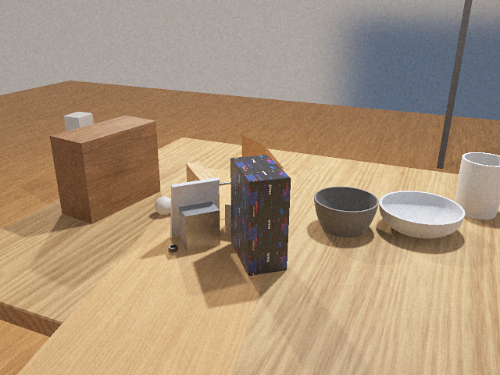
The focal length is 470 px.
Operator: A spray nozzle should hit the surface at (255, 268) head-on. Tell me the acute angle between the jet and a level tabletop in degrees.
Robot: 0
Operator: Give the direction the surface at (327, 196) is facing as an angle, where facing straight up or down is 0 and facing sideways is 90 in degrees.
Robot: 79
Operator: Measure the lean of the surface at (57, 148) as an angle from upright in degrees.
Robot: 0
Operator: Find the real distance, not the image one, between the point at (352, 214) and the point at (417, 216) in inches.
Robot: 6
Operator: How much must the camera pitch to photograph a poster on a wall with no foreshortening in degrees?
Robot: 22
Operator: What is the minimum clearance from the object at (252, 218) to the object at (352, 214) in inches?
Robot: 3
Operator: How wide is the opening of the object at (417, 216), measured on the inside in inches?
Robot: 5
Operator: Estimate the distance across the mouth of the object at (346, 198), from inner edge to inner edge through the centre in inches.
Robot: 4
